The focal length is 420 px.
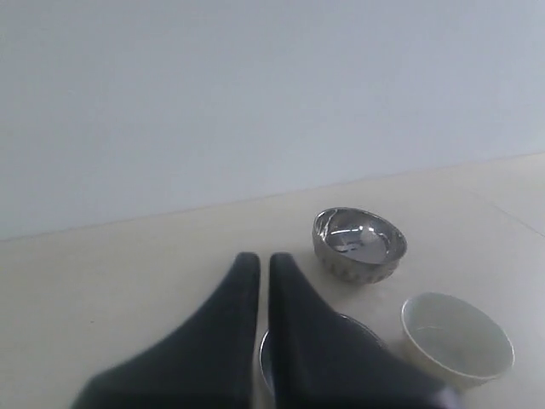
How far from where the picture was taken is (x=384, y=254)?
60.1cm

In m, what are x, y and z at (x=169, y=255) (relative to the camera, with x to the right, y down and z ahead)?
(-0.148, 0.101, 0.609)

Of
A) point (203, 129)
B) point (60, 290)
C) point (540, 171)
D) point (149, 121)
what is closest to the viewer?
point (60, 290)

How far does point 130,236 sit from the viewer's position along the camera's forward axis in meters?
0.634

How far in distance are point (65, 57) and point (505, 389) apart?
637 mm

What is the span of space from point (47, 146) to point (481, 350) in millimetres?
587

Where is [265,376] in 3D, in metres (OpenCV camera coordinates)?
(-0.006, 0.201, 0.445)

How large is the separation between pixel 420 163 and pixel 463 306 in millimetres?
485

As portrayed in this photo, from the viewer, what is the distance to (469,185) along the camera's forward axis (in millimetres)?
953

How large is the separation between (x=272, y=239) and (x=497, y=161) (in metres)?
0.743

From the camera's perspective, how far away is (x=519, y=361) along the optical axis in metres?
0.520

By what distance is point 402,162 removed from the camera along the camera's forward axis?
927 mm

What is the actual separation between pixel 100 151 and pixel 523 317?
0.632 metres

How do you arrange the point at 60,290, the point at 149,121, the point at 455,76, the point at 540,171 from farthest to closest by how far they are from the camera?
1. the point at 540,171
2. the point at 455,76
3. the point at 149,121
4. the point at 60,290

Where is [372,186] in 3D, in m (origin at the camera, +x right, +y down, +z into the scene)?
(0.215, 0.001, 0.887)

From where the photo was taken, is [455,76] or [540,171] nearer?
[455,76]

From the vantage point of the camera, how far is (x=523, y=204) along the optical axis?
906 mm

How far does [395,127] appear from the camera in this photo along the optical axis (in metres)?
0.853

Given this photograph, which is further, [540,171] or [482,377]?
[540,171]

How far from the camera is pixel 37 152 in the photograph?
21.30 inches

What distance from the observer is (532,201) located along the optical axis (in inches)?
36.21

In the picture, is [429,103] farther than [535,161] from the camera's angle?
No

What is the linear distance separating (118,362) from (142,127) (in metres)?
0.306
